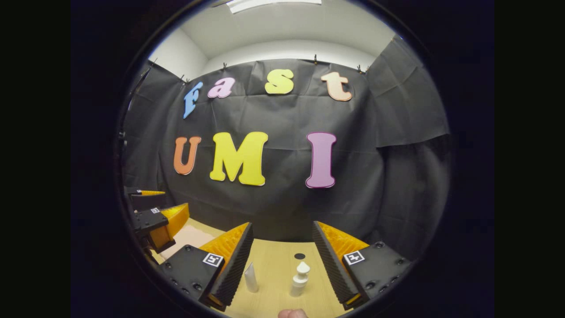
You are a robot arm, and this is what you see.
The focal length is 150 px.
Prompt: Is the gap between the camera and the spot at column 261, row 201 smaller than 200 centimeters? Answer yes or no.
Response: yes

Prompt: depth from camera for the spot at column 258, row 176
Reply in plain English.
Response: In this image, the depth of the spot at column 258, row 176 is roughly 82.5 centimeters.

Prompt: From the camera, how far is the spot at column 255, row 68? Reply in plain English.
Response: The distance from the camera to the spot at column 255, row 68 is 83.7 centimeters.

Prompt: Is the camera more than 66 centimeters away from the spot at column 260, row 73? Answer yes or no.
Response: yes

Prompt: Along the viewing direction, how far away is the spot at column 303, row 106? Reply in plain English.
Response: The camera depth at the spot at column 303, row 106 is 79.9 centimeters.

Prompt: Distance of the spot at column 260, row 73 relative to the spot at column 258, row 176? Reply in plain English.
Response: Measured in 3D, the distance from the spot at column 258, row 176 to the spot at column 260, row 73 is 86.2 centimeters.

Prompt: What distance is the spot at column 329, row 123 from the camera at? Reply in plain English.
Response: The spot at column 329, row 123 sits 76.9 centimeters from the camera.

